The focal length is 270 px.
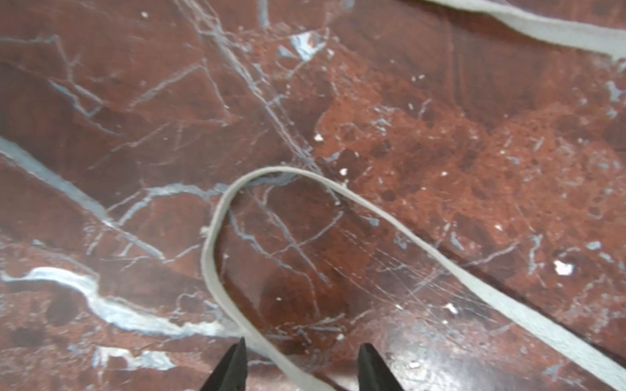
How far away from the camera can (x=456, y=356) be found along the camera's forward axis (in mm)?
106

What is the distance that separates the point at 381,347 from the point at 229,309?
64 millimetres

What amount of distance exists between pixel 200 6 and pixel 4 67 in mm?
89

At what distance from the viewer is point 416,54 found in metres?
0.103

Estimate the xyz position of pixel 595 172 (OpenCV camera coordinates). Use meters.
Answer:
(0.102, -0.008, 0.102)

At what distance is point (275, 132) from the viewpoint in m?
0.106

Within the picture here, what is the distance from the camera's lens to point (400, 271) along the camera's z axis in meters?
0.106

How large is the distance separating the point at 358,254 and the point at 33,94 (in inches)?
5.90

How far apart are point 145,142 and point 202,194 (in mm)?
31

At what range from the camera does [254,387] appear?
0.359 ft

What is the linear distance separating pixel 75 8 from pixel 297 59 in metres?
0.094

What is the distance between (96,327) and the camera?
0.367 ft

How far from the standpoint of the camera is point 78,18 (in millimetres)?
108

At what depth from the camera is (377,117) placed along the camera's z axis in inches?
4.11

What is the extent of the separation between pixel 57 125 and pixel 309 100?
107mm

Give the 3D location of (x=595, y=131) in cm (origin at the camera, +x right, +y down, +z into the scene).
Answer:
(10.1, -2.1, 10.2)

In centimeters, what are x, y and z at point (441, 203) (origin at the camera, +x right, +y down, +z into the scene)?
(4.9, 0.3, 10.4)

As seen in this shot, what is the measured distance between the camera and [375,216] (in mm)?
105
